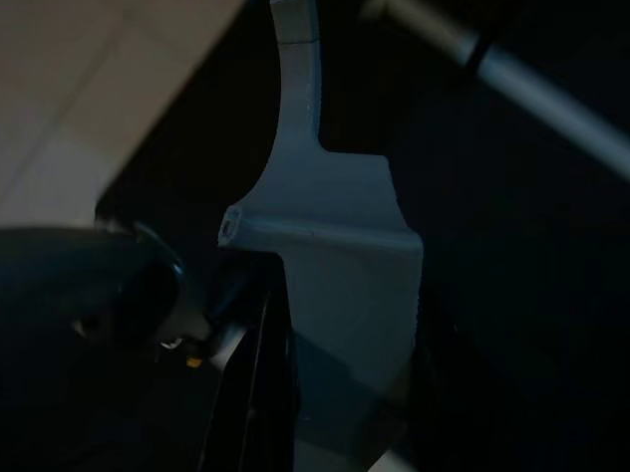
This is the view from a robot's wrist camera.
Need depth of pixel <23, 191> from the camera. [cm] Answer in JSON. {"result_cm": 86.5}
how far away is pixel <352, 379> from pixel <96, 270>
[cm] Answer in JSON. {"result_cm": 27.7}
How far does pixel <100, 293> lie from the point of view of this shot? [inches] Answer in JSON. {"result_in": 12.1}
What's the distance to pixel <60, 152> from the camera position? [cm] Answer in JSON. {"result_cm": 85.4}
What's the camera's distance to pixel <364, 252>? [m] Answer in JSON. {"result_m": 0.072}
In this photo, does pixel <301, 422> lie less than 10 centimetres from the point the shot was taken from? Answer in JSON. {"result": true}
